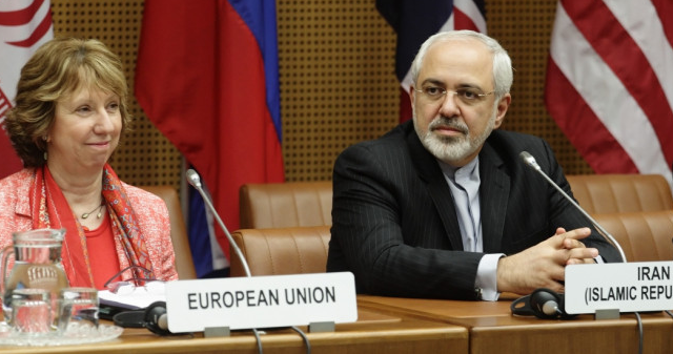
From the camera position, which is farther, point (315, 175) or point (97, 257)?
point (315, 175)

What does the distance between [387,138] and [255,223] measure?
1.69 metres

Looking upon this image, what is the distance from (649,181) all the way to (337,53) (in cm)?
196

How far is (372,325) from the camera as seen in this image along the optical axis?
4.14 meters

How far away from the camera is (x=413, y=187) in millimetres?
6004

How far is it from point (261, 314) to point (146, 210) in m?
2.49

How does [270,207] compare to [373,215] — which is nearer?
[373,215]

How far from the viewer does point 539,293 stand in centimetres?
430

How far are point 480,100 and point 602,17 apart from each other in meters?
3.55

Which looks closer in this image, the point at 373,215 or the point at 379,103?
the point at 373,215

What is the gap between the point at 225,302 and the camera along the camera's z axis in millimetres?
3788

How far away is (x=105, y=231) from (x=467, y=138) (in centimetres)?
106

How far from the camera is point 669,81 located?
9763 mm

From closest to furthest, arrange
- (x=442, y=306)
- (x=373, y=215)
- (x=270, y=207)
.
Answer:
(x=442, y=306), (x=373, y=215), (x=270, y=207)

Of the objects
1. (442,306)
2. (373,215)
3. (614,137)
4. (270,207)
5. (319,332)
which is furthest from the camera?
(614,137)

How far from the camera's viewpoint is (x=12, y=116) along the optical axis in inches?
238

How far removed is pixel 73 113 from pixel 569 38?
428 centimetres

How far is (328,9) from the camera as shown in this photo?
10.6 m

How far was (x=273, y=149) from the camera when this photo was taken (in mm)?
9055

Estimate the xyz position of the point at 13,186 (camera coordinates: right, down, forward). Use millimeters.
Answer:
(-882, 26, 5900)

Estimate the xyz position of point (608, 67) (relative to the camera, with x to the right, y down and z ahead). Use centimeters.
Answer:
(122, -49, 971)

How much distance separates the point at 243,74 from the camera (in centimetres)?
884

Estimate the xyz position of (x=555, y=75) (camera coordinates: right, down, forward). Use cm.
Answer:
(100, -46, 982)
